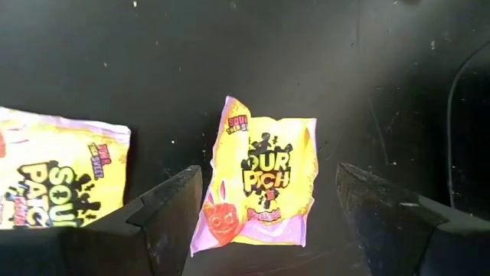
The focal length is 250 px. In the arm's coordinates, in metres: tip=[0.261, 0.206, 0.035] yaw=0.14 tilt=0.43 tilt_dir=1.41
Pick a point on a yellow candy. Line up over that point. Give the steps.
Yellow candy: pixel (263, 184)
Going straight down, the gripper lands at: (259, 174)
Offset right in the picture ≈ 0.003 m
Offset up in the picture ≈ -0.006 m
Picture right, in the arm's axes = (cos(yaw), sin(yaw)) = (cos(0.14), sin(0.14)) = (0.990, 0.140)
Picture up, in the arm's axes = (-sin(yaw), cos(yaw)) = (-0.140, 0.990)
Move = offset right × picture right + offset up × picture up = 0.003 × (0.990, 0.140) + (-0.006) × (-0.140, 0.990) = (0.004, -0.006) m
Target = tip + move = (0.261, 0.206) + (0.004, -0.006) = (0.265, 0.200) m
Distance to move = √(0.004² + (-0.006)²) = 0.007 m
Lined up before moving (within 0.02 m)? 0.007 < 0.02, so yes
